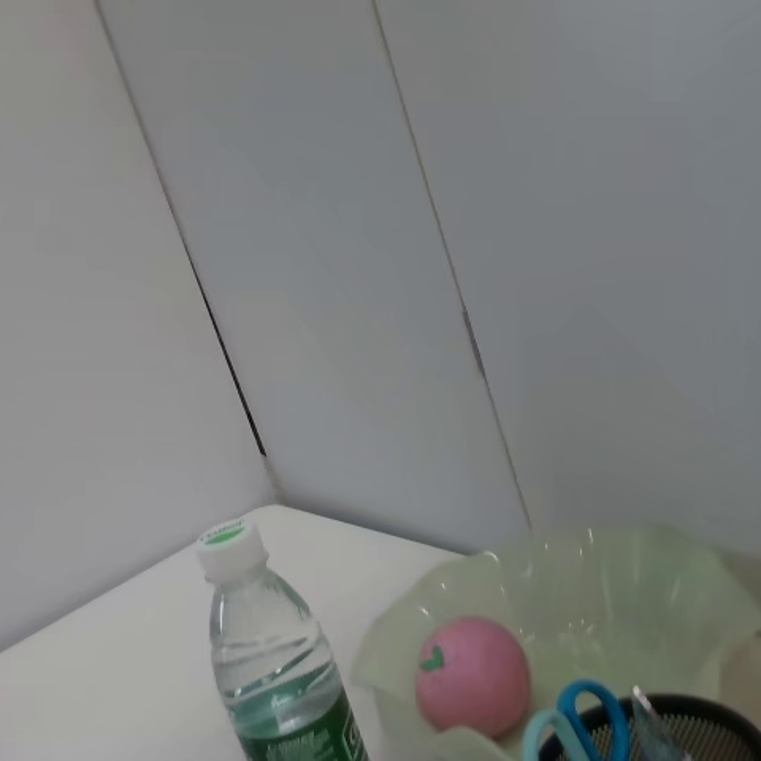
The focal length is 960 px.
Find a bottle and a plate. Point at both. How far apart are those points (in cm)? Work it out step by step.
Bottle: at (265, 666), depth ≈ 46.8 cm
Plate: at (623, 593), depth ≈ 58.2 cm
Offset in the image plane ≈ 21.2 cm
Depth offset = 58.2 − 46.8 = 11.4 cm
Straight-line distance = √(offset in the image plane² + depth offset²) = √(21.2² + 11.4²) = 24.1 cm
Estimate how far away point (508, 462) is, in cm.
67.5
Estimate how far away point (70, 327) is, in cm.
90.7
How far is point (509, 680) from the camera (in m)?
0.522
